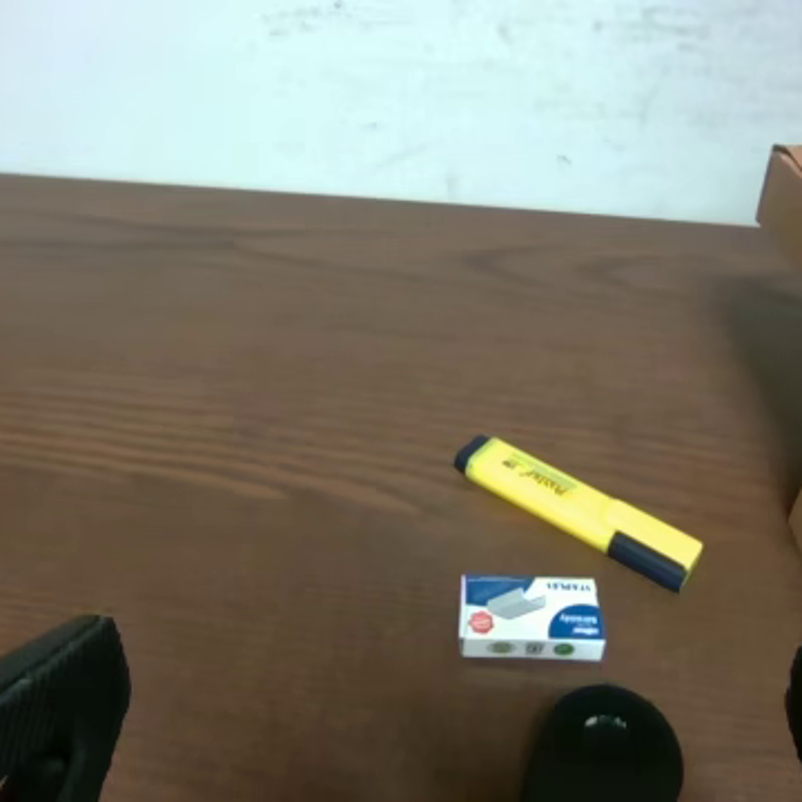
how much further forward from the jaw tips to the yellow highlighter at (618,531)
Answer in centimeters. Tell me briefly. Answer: 18.0 cm along the approach axis.
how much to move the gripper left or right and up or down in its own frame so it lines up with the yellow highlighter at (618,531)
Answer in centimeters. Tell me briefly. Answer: You'd move 7.0 cm to the right and 11.1 cm down.
